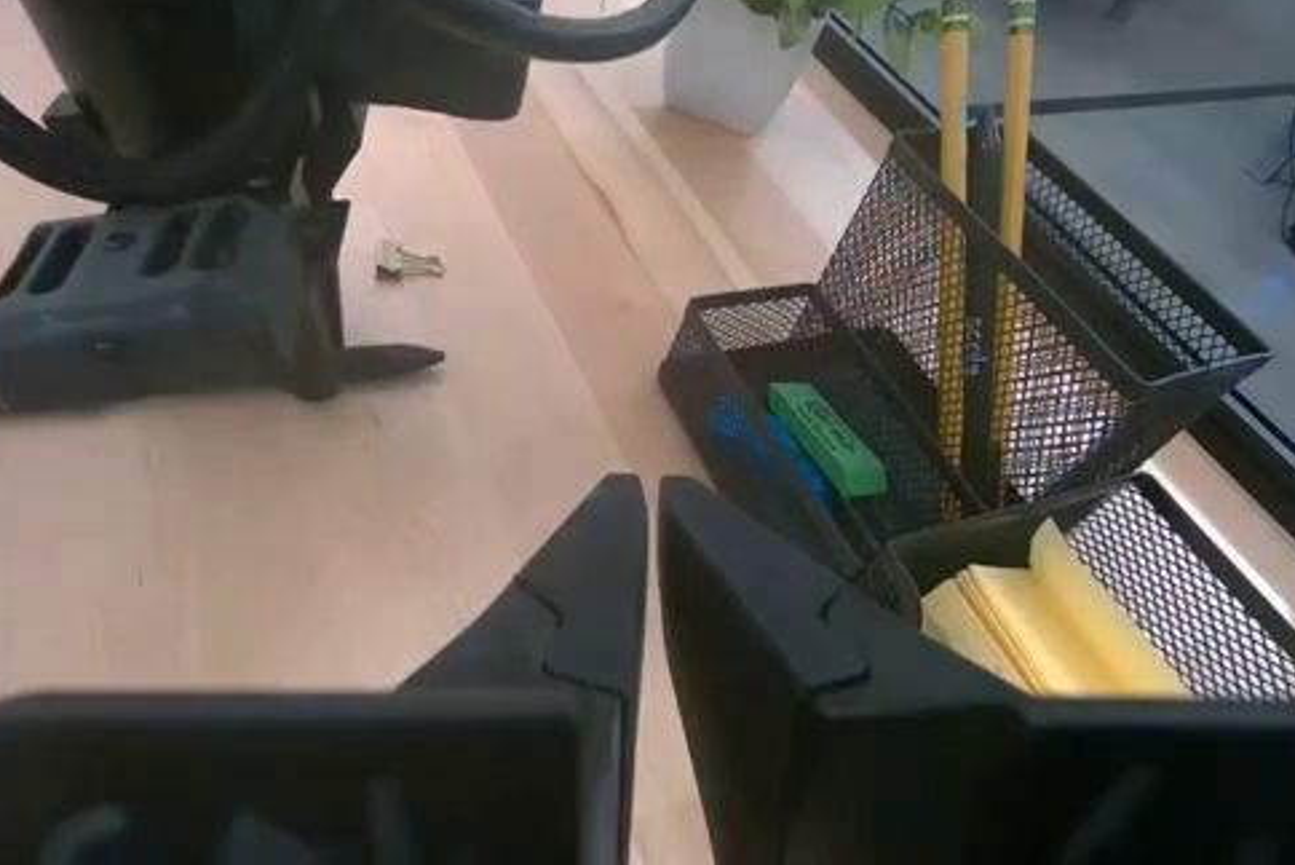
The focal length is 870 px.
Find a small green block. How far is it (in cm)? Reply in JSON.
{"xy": [852, 467], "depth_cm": 27.7}
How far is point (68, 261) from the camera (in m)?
0.184
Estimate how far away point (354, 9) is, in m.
0.198
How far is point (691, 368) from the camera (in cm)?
29.7
